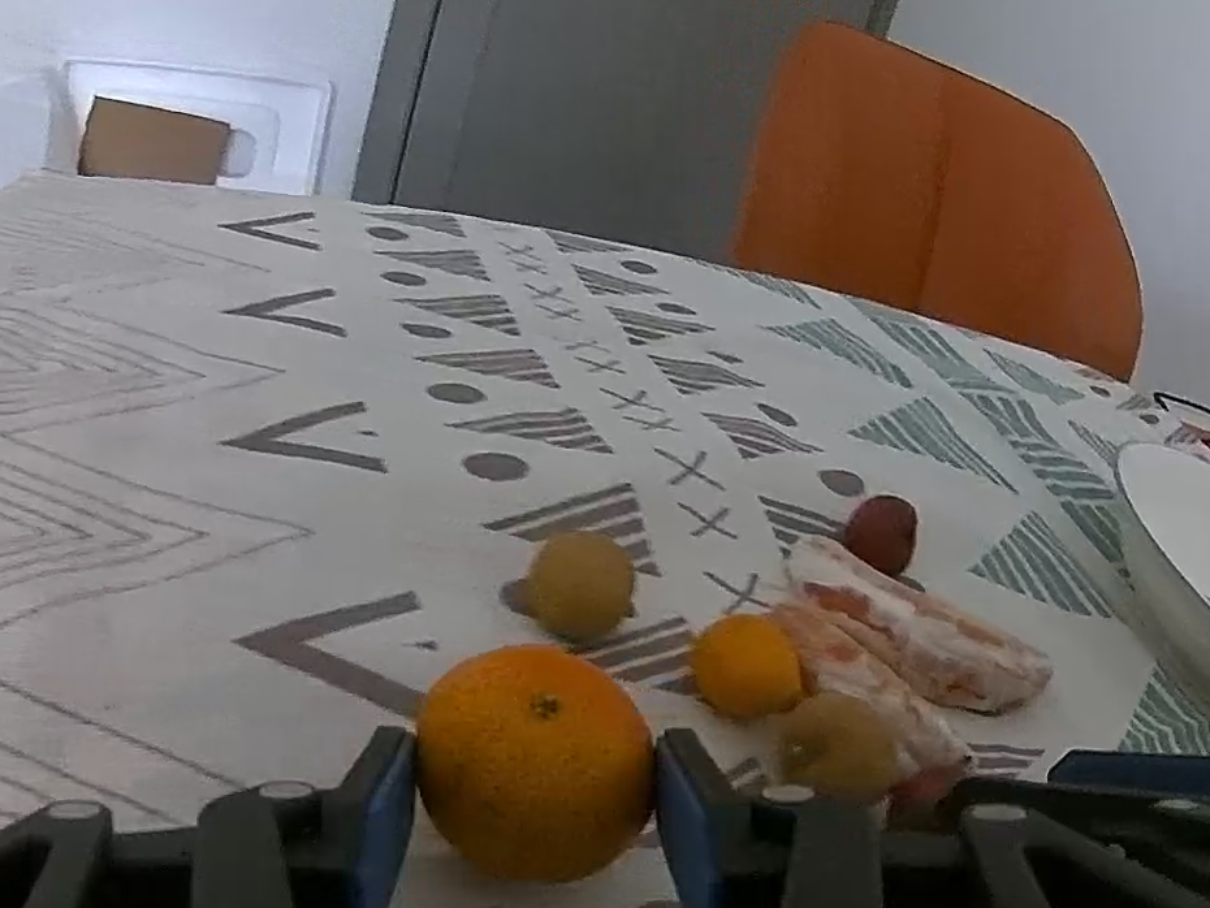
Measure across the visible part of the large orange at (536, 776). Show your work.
Real size ≈ 3.8 cm
Opposite edges: (527, 645), (544, 883)
Size in pixels = √((544 − 527)² + (883 − 645)²) = 239 px
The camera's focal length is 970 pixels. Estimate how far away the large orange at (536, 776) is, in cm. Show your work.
Distance from the camera = focal length × real size / size in pixels = 970 × 3.8 / 239 = 15.4 cm
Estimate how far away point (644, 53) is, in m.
1.542
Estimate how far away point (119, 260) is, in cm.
33.2
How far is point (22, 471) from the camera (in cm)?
22.1
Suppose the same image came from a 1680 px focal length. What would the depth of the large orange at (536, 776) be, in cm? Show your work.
Distance from the camera = focal length × real size / size in pixels = 1680 × 3.8 / 239 = 26.7 cm
